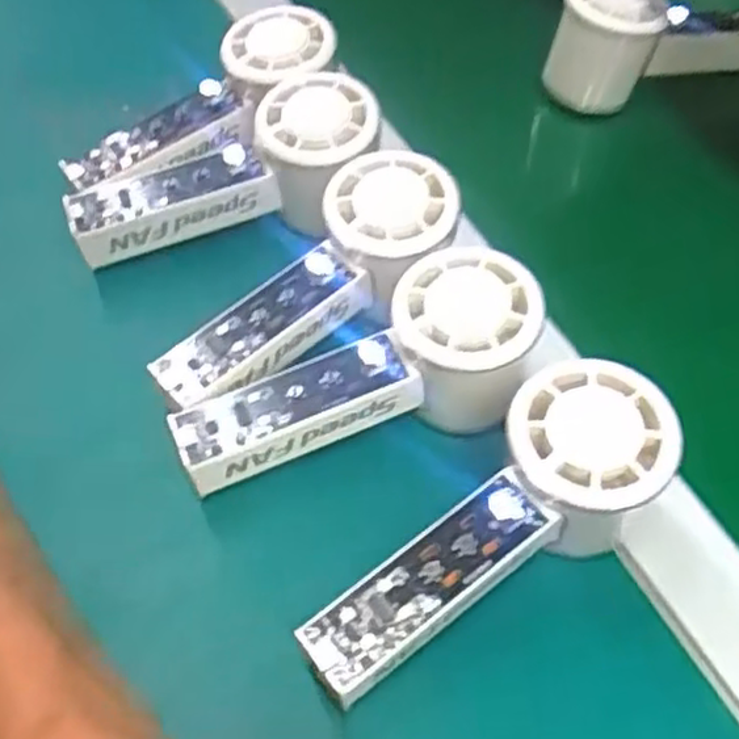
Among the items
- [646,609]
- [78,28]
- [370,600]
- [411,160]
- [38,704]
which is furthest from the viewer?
[78,28]

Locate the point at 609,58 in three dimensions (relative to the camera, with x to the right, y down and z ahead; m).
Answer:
(0.138, -0.179, 0.507)

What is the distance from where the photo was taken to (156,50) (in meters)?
0.707

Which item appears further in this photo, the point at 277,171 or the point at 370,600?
the point at 277,171

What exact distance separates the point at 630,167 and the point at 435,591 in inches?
14.54

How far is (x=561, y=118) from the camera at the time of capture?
1.765 feet

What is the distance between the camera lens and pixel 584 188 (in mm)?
577

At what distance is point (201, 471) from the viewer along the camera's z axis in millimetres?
328

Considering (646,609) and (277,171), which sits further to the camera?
(277,171)

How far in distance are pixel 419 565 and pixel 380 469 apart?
6.7 cm

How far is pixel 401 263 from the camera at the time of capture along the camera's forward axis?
359 millimetres

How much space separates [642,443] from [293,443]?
128 millimetres

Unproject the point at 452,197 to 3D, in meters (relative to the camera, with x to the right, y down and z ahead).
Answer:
(0.034, -0.072, 0.367)

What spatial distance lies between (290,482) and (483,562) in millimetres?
92

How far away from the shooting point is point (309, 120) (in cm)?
40.0

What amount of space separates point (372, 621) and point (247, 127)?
25.5 cm

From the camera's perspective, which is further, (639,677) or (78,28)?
(78,28)

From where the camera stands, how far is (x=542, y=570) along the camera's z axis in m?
0.340

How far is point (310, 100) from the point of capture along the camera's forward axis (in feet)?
1.323

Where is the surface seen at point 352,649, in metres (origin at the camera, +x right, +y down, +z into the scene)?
(-0.006, 0.091, 0.288)

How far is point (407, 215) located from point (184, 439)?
0.421 ft

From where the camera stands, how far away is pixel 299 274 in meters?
0.367

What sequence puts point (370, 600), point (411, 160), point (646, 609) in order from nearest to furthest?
point (370, 600) < point (646, 609) < point (411, 160)
